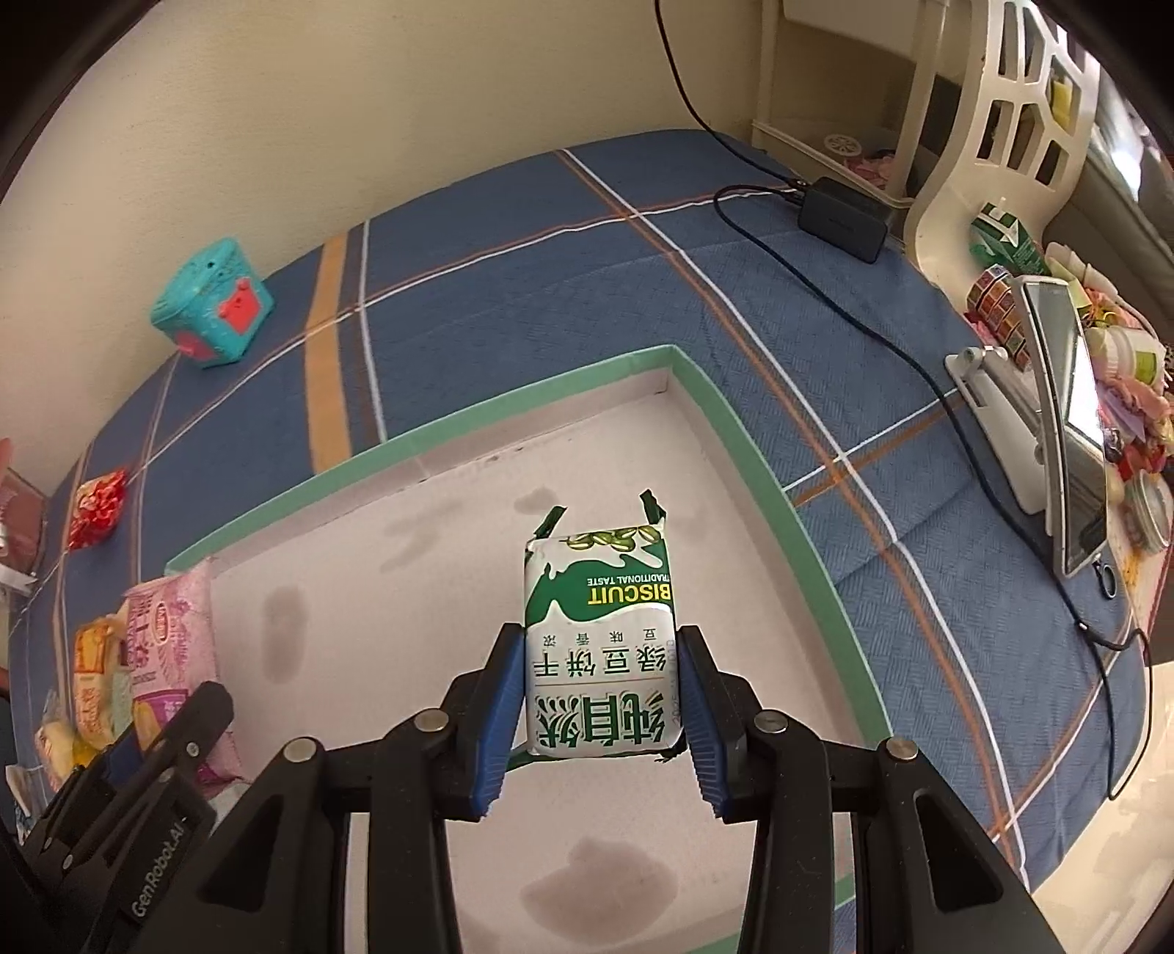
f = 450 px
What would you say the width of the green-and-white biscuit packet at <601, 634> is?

3.6 centimetres

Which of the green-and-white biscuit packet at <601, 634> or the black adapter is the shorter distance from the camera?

the green-and-white biscuit packet

